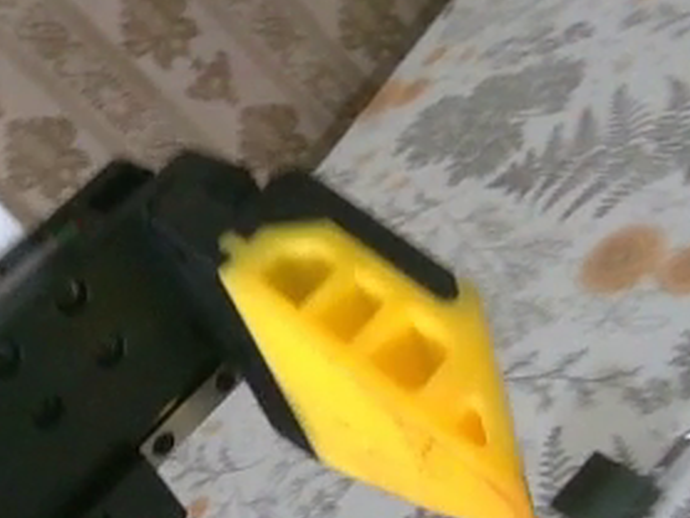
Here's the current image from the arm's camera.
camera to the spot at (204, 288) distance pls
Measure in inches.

6.9in.

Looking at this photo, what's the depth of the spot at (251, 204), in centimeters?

17.0cm.

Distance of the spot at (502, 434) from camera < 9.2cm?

No.

